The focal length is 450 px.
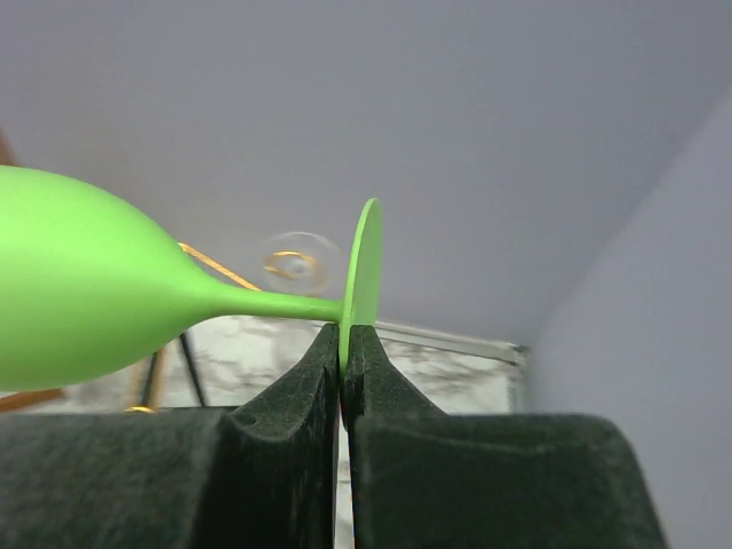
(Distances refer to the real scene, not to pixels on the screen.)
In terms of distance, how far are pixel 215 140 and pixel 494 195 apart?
1.101ft

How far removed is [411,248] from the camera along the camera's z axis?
61.9 cm

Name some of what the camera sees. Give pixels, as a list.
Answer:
- green wine glass (103, 297)

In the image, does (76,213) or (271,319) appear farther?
(271,319)

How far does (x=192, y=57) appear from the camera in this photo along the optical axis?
0.455m

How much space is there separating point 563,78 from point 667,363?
11.59 inches

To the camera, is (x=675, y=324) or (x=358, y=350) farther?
(x=675, y=324)

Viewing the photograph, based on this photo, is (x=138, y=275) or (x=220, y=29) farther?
(x=220, y=29)

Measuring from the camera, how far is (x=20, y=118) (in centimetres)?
53.5

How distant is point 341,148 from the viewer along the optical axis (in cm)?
51.4

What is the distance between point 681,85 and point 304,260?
1.261ft

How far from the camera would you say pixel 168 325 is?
14.1 cm

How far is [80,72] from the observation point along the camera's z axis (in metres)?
0.483

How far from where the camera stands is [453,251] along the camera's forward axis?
24.06 inches

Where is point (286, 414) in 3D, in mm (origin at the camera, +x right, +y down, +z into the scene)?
(-14, 24, 77)

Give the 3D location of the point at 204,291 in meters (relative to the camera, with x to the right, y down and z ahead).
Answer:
(-0.053, 0.005, 0.144)

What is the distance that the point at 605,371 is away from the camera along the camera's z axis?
1.746ft

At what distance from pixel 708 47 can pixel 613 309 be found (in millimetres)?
283
